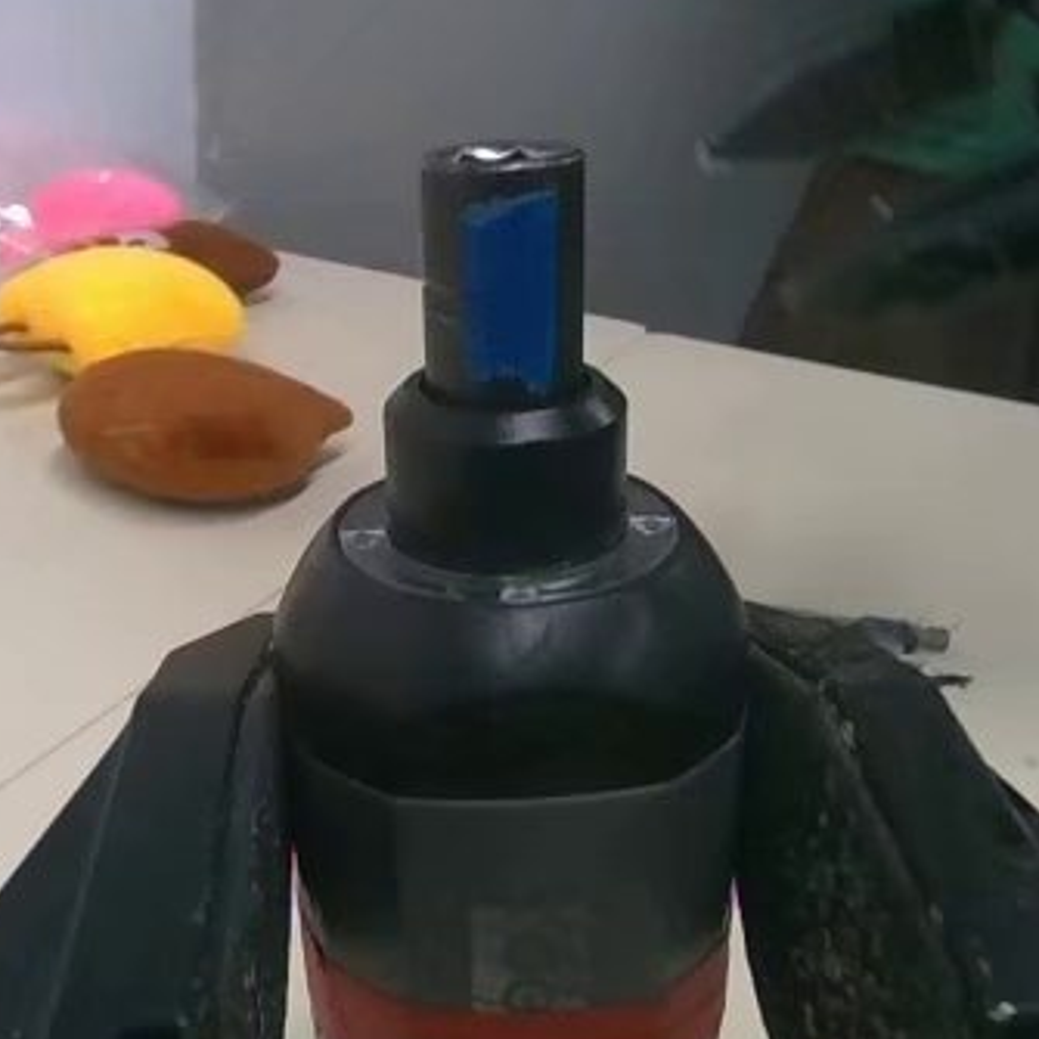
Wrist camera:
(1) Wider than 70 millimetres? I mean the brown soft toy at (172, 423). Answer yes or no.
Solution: yes
